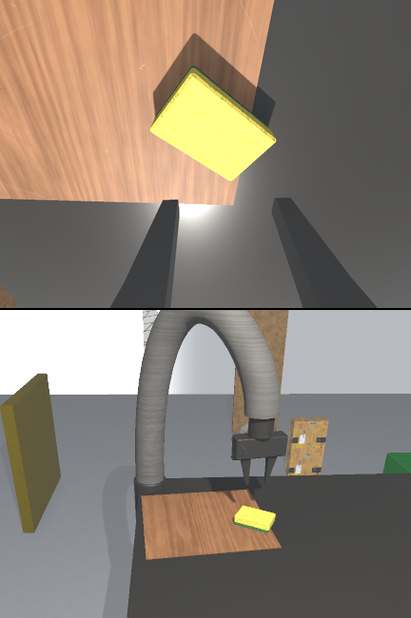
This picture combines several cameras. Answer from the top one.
the sponge forward separation from the jaw tips along the approach axis (m)	0.080
the sponge lateral displacement from the jaws (m)	0.003 to the left
